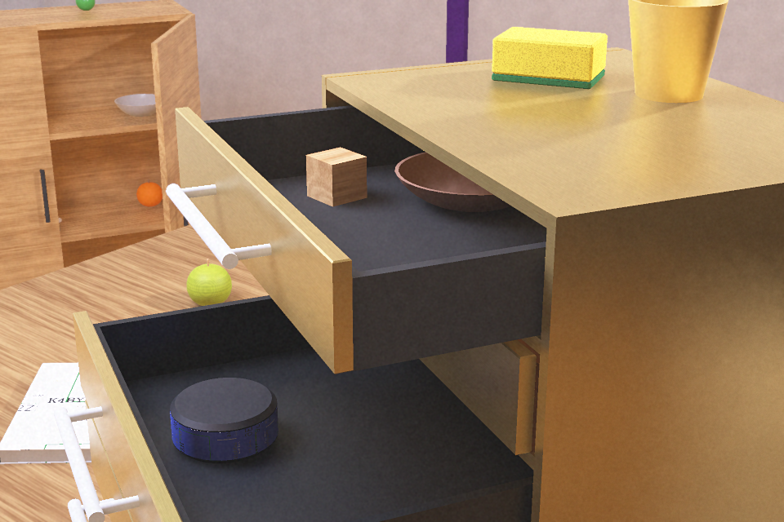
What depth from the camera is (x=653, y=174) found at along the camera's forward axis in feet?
2.54

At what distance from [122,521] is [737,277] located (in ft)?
1.65

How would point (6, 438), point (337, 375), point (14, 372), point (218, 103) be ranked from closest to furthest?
point (337, 375) → point (6, 438) → point (14, 372) → point (218, 103)

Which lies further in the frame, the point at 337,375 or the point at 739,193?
the point at 337,375

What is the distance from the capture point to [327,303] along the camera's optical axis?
2.240 ft

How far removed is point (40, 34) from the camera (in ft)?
9.98

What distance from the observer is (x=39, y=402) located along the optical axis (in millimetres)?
1346

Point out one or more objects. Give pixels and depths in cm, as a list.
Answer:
- can (224, 420): 90.7 cm
- cup (674, 46): 92.8 cm

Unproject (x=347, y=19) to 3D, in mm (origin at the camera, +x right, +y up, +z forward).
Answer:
(-156, 848, 4111)

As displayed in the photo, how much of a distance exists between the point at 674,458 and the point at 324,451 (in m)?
0.28

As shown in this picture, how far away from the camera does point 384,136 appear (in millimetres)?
1058

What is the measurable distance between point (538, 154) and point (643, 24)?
0.19m

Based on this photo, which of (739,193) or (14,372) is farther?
(14,372)

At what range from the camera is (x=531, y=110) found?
92.9 centimetres

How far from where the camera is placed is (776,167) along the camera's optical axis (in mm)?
789

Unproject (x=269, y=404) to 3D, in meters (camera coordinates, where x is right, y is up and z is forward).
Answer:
(-0.097, -0.114, 0.931)

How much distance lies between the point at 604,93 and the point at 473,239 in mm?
191

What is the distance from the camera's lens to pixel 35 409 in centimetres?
133.0
